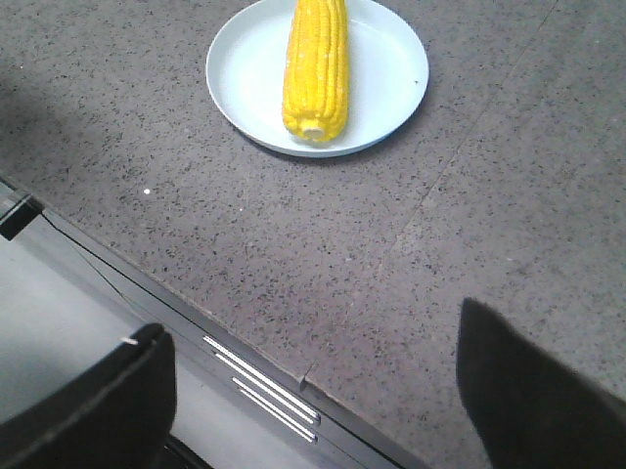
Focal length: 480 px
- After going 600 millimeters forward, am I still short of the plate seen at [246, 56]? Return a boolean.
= False
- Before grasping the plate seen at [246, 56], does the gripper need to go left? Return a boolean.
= True
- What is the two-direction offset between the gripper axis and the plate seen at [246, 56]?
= 61 millimeters to the left, 59 millimeters up
